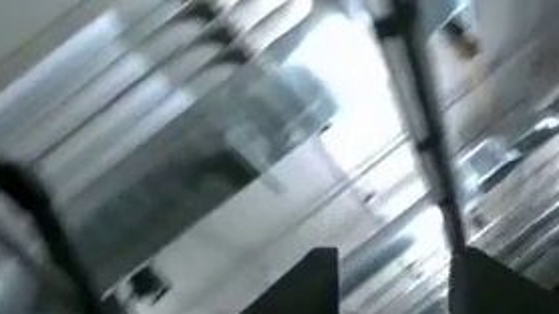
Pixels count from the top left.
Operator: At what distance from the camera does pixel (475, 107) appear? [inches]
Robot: 172.0
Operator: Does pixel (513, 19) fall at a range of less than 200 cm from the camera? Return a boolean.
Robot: False
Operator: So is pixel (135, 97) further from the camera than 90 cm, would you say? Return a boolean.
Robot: True
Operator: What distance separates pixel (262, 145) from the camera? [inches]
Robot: 126.4
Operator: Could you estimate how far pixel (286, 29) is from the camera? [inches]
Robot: 96.2
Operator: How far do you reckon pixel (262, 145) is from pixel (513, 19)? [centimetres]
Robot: 175.3
